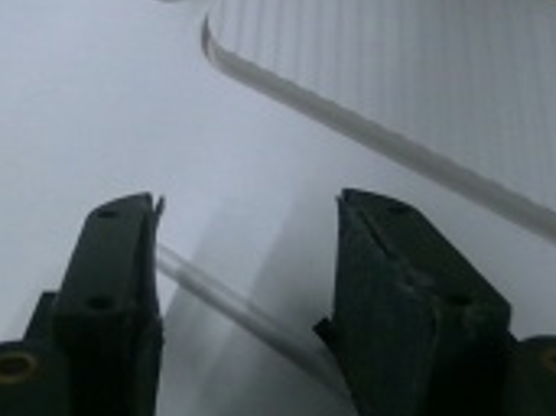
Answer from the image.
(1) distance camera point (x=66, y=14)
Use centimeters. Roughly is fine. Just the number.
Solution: 15
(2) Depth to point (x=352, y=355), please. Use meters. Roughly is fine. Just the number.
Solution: 0.09
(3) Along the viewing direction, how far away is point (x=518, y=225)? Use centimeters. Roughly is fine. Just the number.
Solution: 12
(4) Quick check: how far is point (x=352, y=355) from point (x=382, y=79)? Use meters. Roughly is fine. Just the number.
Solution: 0.06
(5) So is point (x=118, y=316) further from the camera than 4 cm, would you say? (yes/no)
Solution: Yes.
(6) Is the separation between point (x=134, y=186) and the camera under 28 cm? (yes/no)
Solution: Yes.
